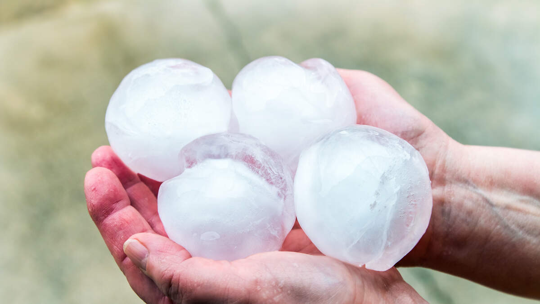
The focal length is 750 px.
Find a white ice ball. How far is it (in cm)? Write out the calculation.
Position in the image: (363, 196)
Opposite edges: (322, 138), (403, 256)
Size in the image = sqrt((403 - 322)^2 + (256 - 138)^2) = 143 px
Actual size: about 6.8 cm
Distance from the camera = focal length * actual size / size in the image = 750 * 6.8 / 143 = 35.7 cm
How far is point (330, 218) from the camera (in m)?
0.356
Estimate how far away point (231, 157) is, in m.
0.375
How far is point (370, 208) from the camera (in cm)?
35.1
